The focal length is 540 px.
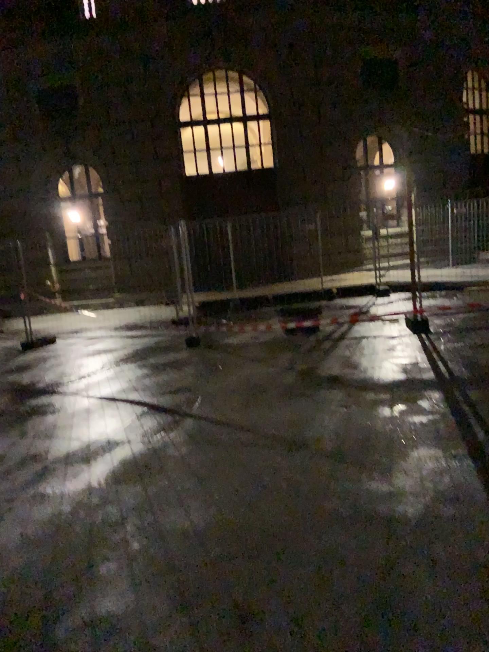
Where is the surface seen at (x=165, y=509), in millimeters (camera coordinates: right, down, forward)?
(-449, 1100, 3135)

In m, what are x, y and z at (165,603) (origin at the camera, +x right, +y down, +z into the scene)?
(-0.32, 1.17, 2.24)

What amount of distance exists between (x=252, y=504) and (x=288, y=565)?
2.17ft

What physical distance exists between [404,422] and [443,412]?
38 centimetres

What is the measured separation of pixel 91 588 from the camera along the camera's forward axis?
242 cm

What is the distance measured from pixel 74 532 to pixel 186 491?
693mm

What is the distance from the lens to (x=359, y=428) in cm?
427

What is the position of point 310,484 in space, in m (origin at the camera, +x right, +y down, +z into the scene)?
(0.41, 1.01, 3.31)

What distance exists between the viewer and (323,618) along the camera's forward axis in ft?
6.81

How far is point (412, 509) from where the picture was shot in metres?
2.86

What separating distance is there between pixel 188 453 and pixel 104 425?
1.19 metres

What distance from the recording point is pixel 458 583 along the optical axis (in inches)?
87.7

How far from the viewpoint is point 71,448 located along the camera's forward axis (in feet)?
14.2

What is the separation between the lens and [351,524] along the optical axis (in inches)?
109

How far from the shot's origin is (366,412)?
4.63 meters

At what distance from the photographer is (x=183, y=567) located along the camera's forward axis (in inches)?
98.8
